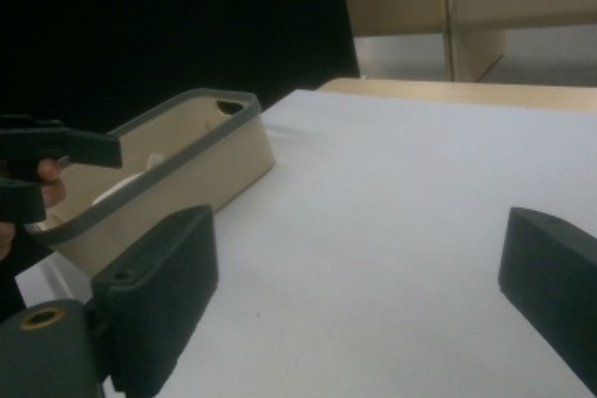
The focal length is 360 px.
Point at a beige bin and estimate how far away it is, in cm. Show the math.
Pixel: (196, 150)
Endpoints: (36, 238), (259, 119)
Apparent size = sqrt((259 - 36)^2 + (238 - 119)^2) = 253 px
Real size: about 24.3 cm
Distance from the camera = focal length * real size / apparent size = 360 * 24.3 / 253 = 34.6 cm
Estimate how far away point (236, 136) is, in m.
0.409
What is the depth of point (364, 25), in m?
1.864
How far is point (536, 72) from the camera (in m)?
1.823
